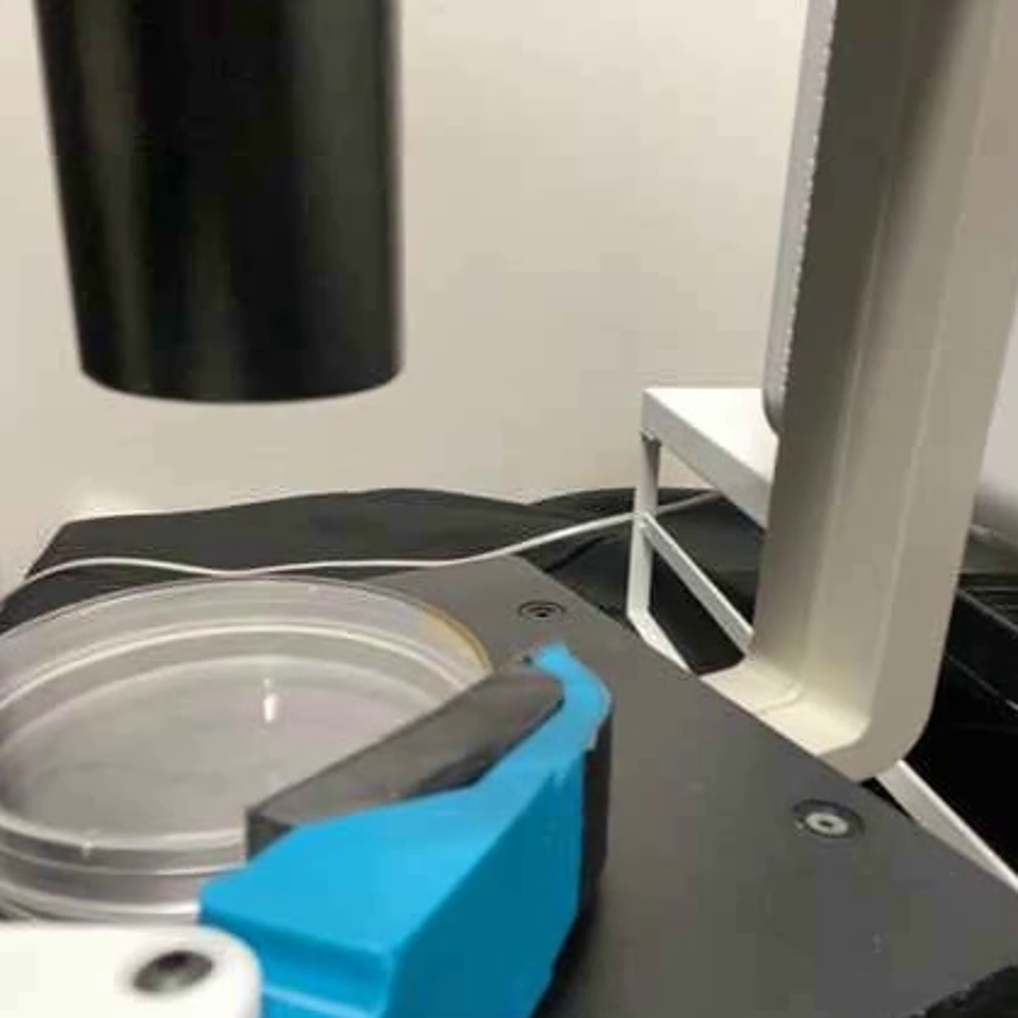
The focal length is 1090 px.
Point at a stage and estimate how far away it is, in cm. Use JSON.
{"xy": [737, 902], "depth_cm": 16.9}
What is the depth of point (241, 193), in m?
0.128
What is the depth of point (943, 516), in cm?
22.6
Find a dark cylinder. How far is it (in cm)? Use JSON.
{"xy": [229, 198], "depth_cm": 12.8}
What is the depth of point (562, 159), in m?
0.807
